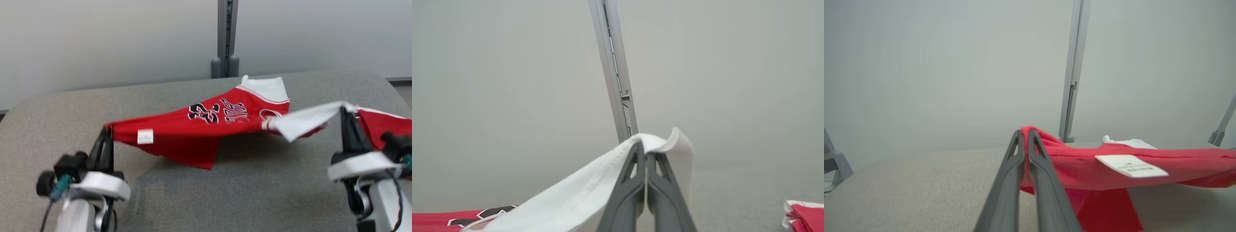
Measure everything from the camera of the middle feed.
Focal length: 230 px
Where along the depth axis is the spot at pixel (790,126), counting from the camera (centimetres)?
61.2 centimetres.

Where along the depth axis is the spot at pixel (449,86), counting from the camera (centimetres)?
75.5 centimetres.

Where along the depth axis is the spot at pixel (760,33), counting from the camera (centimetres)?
57.9 centimetres.

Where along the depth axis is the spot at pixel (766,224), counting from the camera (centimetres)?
27.8 centimetres.

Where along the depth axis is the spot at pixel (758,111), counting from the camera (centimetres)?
62.4 centimetres.

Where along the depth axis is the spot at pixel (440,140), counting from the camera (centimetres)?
81.2 centimetres.

